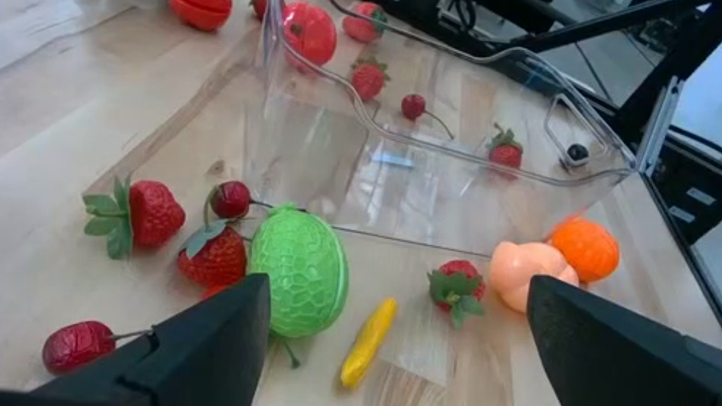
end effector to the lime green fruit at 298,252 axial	0.090 m.
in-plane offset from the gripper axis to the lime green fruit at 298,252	Left: 0.037 m / down: 0.032 m.
